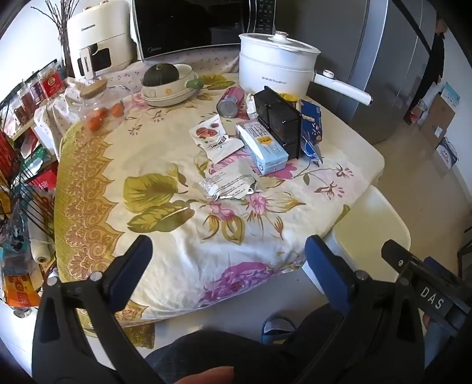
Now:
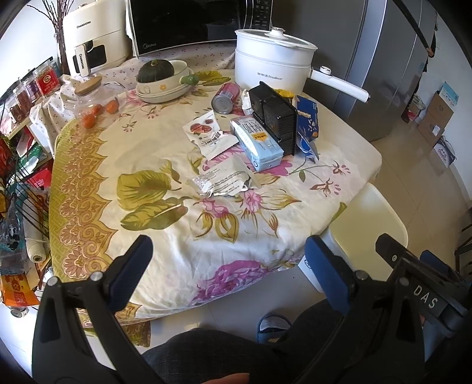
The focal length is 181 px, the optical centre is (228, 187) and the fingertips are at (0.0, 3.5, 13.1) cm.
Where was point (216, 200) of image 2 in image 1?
[223, 203]
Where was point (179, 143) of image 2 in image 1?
[186, 146]
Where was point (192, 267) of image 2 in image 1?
[199, 269]
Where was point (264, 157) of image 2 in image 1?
[269, 160]
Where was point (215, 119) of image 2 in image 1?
[220, 123]
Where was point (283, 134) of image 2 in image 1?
[288, 138]
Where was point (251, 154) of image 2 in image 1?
[256, 157]
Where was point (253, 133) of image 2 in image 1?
[259, 136]
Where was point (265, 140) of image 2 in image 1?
[270, 144]
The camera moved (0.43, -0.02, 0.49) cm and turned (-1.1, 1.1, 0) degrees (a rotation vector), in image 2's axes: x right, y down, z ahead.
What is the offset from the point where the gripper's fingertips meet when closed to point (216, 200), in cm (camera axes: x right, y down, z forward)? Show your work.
Match in image 1: (223, 203)
Lens distortion: small
Corrected for the turn = (223, 203) rotated by (1.1, -1.1, 0) degrees = (220, 200)
Parallax in x = 220 - 216 = 4 px, too small to triangulate
Depth by eye ≈ 27.3 cm
Right of the camera = (x - centre x) · depth / focal length = (216 - 228) · 27.3 / 181 = -1.8 cm
Down from the camera = (y - centre y) · depth / focal length = (200 - 187) · 27.3 / 181 = 2.0 cm
Offset = (right, down, depth) - fingertips = (-1.8, 2.0, 27.3) - (0.0, 3.5, 13.1) = (-1.8, -1.5, 14.2) cm
Would the fingertips close on that exact spot? no
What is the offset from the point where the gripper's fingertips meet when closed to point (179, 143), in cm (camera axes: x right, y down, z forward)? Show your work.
Match in image 1: (186, 146)
Lens distortion: small
Corrected for the turn = (186, 146) rotated by (1.1, -1.1, 0) degrees = (182, 142)
Parallax in x = 182 - 179 = 3 px, too small to triangulate
Depth by eye ≈ 34.0 cm
Right of the camera ≈ -9.6 cm
Down from the camera ≈ -8.7 cm
Offset = (right, down, depth) - fingertips = (-9.6, -8.7, 34.0) - (0.0, 3.5, 13.1) = (-9.6, -12.2, 20.9) cm
Would the fingertips close on that exact spot? no
